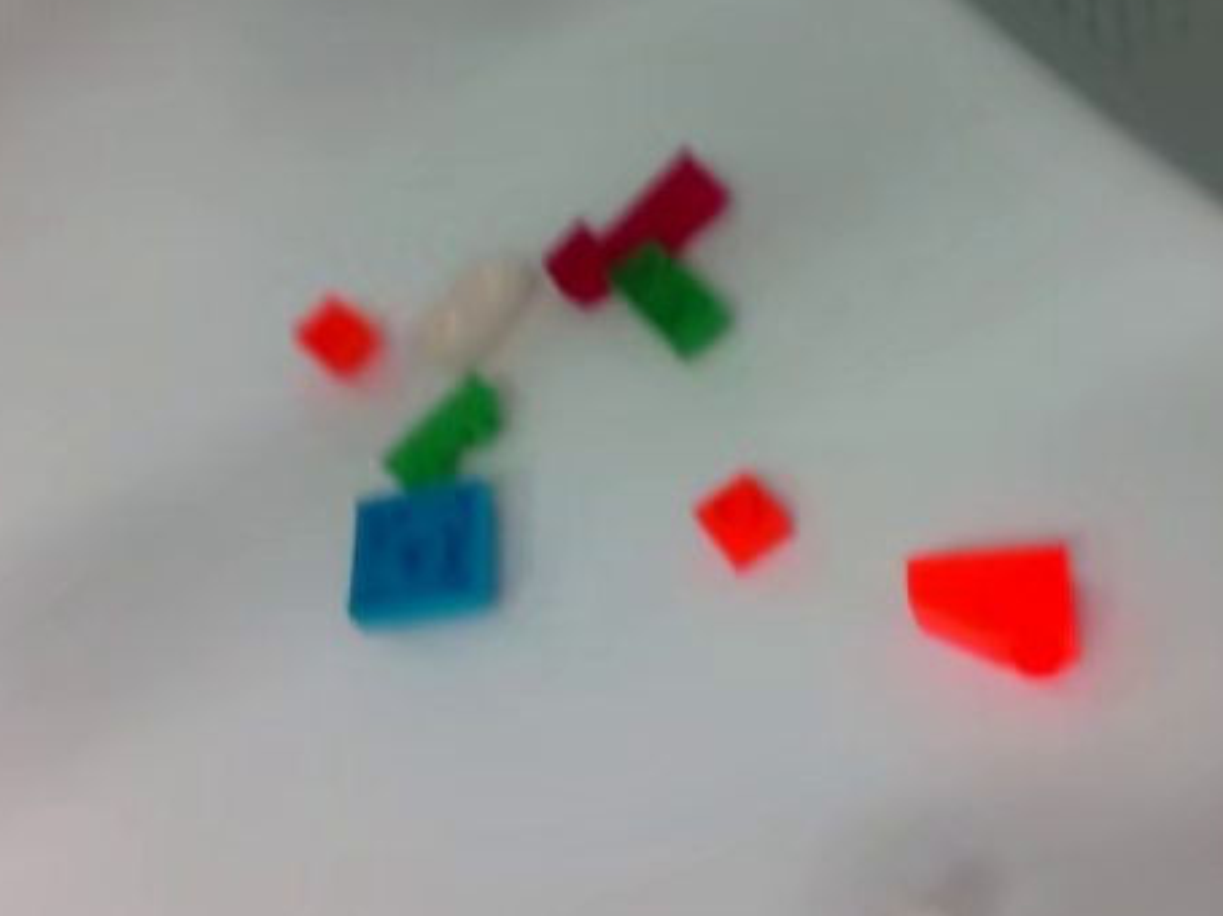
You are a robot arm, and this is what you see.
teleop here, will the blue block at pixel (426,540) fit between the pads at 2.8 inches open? Yes
